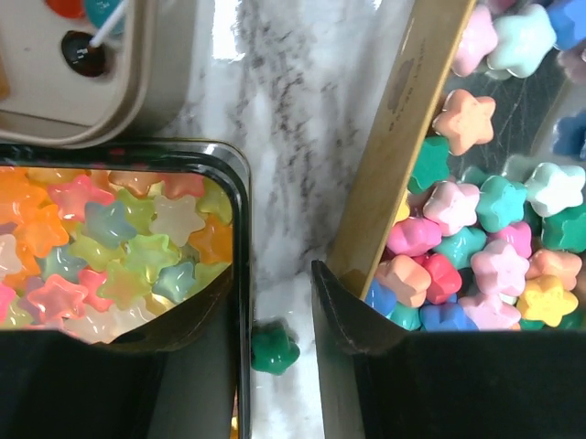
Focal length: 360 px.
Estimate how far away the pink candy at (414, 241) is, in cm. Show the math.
Actual size ≈ 1.5 cm
Endpoints: (414, 218), (414, 255)
Size in pixels = 255 - 218 = 37 px
Distance = focal length · actual size / size in pixels = 360 · 1.5 / 37 = 14.6 cm
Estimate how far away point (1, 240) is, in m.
0.132
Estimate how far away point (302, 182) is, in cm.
15.4
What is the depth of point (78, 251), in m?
0.136
